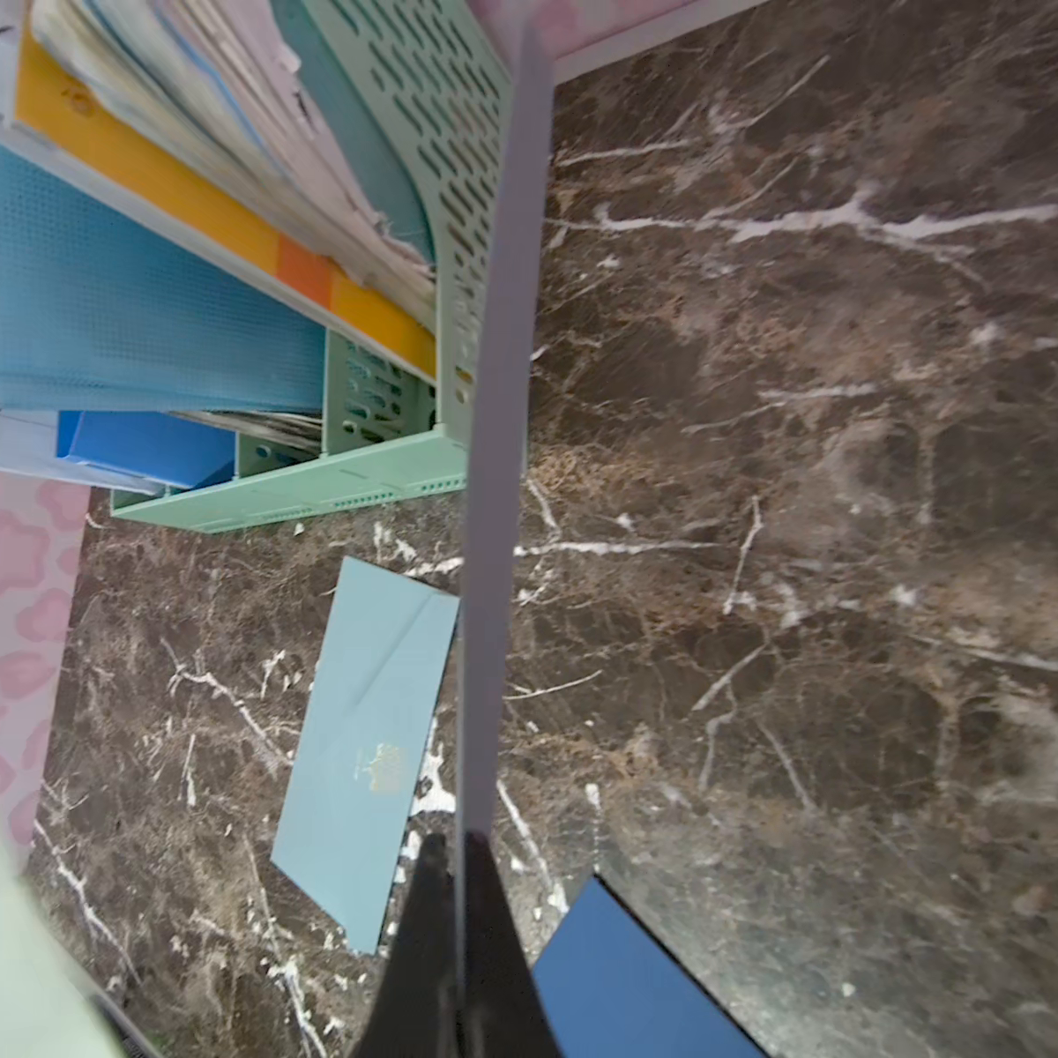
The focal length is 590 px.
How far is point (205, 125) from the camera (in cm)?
20.3
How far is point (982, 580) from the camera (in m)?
0.239
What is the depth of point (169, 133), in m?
0.200
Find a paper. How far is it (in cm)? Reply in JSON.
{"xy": [394, 619], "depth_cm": 40.6}
